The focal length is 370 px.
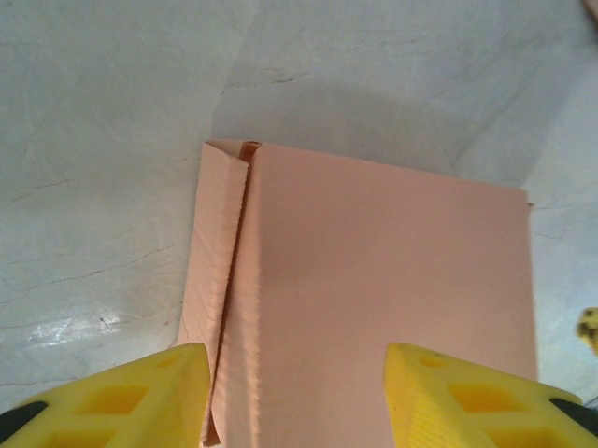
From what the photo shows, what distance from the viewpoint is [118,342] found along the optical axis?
0.478 ft

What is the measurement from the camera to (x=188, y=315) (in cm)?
14.2

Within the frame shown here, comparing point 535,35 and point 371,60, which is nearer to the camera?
point 371,60

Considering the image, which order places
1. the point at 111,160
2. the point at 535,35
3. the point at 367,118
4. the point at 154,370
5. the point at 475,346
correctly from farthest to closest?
1. the point at 535,35
2. the point at 367,118
3. the point at 475,346
4. the point at 111,160
5. the point at 154,370

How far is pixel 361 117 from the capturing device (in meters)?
0.168

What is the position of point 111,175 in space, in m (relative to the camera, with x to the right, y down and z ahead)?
(-0.064, -0.017, 0.128)

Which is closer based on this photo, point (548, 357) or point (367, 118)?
point (367, 118)

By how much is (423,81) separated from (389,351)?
0.142 m

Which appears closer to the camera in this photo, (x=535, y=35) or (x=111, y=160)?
(x=111, y=160)

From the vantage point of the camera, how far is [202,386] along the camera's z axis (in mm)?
88

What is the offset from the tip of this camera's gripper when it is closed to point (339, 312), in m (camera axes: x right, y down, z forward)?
(0.013, -0.008, 0.021)

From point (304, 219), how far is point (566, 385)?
0.436 metres

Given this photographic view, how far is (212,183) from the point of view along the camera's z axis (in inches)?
4.64

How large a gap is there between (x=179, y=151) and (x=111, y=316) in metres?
0.069

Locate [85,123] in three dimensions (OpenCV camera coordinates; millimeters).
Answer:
(-68, -33, 119)

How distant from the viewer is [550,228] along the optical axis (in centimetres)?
27.6

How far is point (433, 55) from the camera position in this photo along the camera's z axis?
0.177 metres

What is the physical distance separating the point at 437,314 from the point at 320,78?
10.5 cm

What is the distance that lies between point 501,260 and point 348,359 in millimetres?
90

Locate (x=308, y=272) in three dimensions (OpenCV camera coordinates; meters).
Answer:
(0.004, 0.014, 0.109)

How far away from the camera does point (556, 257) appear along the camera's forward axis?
0.294 meters

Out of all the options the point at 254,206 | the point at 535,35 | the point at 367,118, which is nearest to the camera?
the point at 254,206

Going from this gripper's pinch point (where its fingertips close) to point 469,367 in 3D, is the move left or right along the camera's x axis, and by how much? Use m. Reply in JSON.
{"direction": "right", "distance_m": 0.035}

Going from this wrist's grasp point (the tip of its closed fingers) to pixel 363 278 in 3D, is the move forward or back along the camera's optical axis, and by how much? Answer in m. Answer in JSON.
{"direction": "forward", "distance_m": 0.026}

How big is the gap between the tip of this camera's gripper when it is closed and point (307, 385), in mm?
19

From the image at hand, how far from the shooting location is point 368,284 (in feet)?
0.394

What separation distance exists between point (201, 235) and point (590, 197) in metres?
0.316
